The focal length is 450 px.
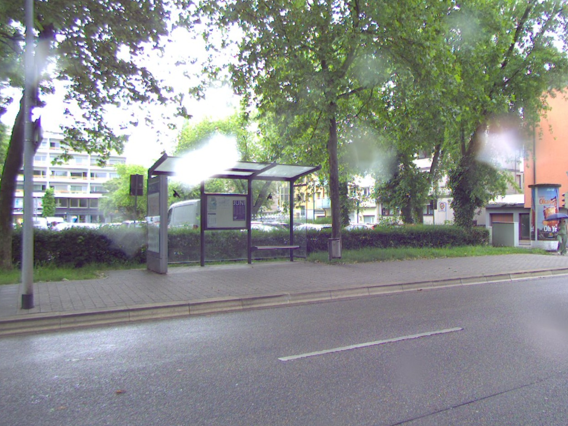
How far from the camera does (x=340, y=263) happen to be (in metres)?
12.6

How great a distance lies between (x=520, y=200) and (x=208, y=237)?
29785 millimetres

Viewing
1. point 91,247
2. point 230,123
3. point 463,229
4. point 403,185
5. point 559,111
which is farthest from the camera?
point 230,123

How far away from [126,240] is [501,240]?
17.0m

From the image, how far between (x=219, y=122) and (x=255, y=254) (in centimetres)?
2853

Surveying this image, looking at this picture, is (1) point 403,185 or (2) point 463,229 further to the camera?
(1) point 403,185

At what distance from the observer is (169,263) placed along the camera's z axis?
41.9 feet

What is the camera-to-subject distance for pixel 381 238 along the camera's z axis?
61.8 feet

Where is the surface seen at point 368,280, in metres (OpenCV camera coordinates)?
(1.87, 1.44, 9.90)

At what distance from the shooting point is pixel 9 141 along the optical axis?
1127 cm

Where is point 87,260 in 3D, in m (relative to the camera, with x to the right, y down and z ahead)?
(-5.70, 1.30, 13.01)

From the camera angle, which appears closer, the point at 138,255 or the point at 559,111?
the point at 138,255

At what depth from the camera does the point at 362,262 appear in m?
13.0

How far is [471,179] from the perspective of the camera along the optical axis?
21342 mm

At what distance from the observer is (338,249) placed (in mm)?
14960

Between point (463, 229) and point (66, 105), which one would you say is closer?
point (66, 105)

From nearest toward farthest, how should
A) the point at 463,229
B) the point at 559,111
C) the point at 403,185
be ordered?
the point at 463,229
the point at 403,185
the point at 559,111

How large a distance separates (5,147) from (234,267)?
6.40 metres

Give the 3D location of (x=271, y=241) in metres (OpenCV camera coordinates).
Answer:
(-0.44, 1.01, 16.36)

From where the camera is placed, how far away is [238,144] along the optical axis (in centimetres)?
4236

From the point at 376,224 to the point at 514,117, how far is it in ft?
22.1

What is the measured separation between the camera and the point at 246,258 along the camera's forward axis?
535 inches

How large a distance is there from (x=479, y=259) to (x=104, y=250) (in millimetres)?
11633
